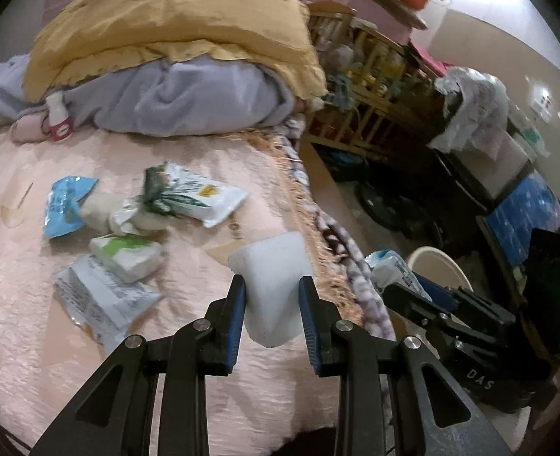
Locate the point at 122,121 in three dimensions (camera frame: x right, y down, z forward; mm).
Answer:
(-270, -186, 295)

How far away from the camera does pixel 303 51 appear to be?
0.323 meters

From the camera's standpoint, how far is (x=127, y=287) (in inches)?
6.51

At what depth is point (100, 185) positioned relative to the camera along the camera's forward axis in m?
0.257

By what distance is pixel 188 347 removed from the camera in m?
0.064

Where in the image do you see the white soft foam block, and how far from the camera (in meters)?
[271, 282], 0.109 meters

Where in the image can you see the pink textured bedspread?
(33, 320)

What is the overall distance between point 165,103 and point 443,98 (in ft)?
4.462

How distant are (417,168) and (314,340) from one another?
126.2cm

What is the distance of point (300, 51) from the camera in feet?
1.044

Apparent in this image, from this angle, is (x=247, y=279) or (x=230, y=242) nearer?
(x=247, y=279)

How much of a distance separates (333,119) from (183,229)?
0.946 metres

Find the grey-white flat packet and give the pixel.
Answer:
[100,301]

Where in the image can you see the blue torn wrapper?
[65, 204]

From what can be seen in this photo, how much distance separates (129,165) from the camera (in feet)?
0.961

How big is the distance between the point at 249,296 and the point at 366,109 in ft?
3.585

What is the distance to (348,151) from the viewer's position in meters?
1.135

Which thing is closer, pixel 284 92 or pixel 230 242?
pixel 230 242

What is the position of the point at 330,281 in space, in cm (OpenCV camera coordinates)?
(5.6, 5.8, 24.5)

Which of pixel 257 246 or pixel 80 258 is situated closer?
pixel 257 246

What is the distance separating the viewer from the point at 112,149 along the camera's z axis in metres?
0.300

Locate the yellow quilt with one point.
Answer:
(171, 33)
